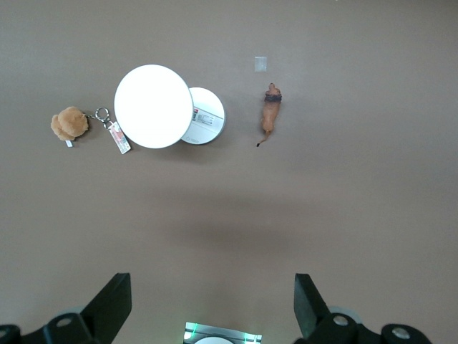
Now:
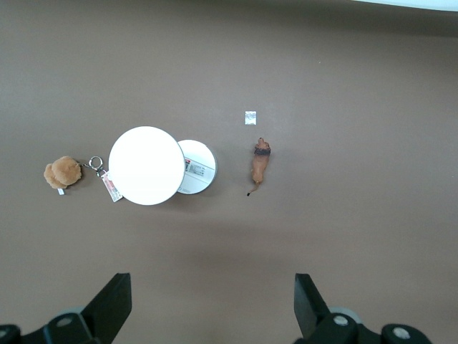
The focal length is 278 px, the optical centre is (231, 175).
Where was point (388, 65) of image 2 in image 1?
[414, 0]
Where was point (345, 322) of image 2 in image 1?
on the gripper
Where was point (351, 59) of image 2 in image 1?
out of view
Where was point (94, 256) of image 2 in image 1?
[106, 208]
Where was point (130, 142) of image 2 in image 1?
[135, 81]
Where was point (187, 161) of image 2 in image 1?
[195, 110]
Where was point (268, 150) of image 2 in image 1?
[278, 96]
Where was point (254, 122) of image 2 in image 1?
[264, 69]
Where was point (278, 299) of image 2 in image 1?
[287, 250]
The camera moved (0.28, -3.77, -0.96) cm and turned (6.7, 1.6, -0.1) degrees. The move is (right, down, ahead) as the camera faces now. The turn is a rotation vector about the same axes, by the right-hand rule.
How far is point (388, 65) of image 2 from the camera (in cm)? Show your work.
Same point in image 1: (414, 0)
Lens distortion: small
Without the rotation = (414, 0) rotated by (-6.7, -1.6, 0.1) degrees = (393, 45)
Parallax in y = 45 - 65 = -20 px
Pixels from centre = 45 - 175 = -130 px
Depth = (focal length · move down - pixels from centre · move ahead) / parallax = (278 · (-3.77) - (-130) · (-0.96)) / (-20) = (-1048.06 - 124.8) / (-20) = -1172.86 / (-20) = 58.6 cm
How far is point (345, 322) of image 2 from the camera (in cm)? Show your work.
Same point in image 1: it moves with the camera, so can't triangulate
Estimated depth ≈ 10.1 cm
